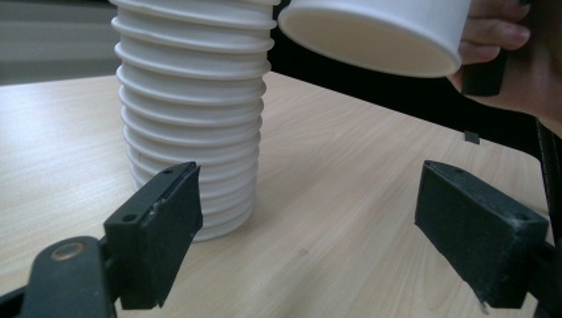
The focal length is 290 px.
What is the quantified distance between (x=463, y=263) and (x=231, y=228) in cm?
15.2

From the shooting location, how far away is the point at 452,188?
0.081 meters

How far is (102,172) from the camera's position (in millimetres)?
244

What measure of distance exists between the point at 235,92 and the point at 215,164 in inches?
1.75

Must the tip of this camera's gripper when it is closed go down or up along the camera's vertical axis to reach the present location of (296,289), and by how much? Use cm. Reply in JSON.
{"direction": "down", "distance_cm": 7.1}

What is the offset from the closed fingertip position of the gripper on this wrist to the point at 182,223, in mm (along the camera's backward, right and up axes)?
(29, -39, -11)

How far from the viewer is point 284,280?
176mm

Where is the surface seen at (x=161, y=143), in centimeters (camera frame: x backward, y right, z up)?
(-15.9, -6.7, 0.9)

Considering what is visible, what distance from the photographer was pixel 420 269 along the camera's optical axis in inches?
7.81

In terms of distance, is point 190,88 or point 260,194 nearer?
point 190,88

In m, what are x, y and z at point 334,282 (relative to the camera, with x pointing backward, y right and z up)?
(-0.179, 0.033, -0.077)

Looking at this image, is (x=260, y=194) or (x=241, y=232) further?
(x=260, y=194)

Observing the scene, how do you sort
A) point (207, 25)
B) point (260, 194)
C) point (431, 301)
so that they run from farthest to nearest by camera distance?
point (260, 194) > point (431, 301) > point (207, 25)

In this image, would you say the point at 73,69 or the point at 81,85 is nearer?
the point at 81,85

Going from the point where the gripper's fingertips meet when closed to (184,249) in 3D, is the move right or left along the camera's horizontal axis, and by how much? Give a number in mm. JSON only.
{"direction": "left", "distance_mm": 39}

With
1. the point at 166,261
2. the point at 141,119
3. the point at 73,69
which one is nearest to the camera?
the point at 166,261

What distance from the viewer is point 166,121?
0.149m

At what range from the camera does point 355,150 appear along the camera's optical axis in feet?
1.138

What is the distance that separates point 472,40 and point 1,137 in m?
0.399

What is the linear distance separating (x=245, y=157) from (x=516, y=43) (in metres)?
0.174

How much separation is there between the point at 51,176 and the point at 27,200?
31mm

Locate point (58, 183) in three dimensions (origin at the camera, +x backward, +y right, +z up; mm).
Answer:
(-224, -175, -19)

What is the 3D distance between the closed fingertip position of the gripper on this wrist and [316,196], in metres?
0.145

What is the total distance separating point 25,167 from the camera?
23.6 cm

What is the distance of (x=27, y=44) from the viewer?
119.3 centimetres

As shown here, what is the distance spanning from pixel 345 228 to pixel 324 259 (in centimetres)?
3.9

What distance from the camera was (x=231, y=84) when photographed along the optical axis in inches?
5.93
